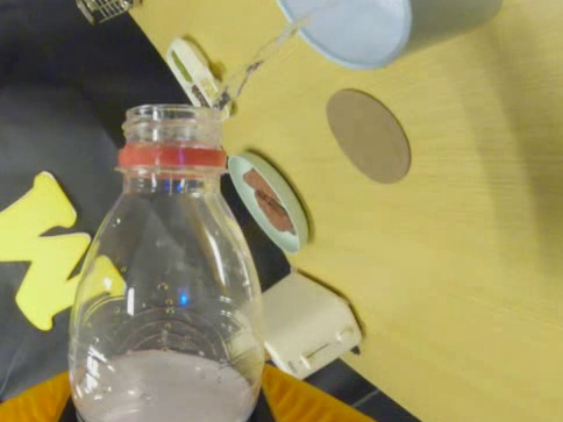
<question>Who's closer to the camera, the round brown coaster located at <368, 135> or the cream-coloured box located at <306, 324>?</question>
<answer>The round brown coaster</answer>
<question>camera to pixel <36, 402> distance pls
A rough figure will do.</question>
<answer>3 inches</answer>
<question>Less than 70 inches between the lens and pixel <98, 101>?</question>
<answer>Yes</answer>
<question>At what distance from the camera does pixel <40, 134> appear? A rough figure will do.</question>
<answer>28 inches</answer>
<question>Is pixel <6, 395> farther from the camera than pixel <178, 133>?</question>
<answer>Yes</answer>
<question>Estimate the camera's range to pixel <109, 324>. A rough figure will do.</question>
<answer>3 inches</answer>
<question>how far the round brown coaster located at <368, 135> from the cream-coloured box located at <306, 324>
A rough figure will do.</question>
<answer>15 inches</answer>
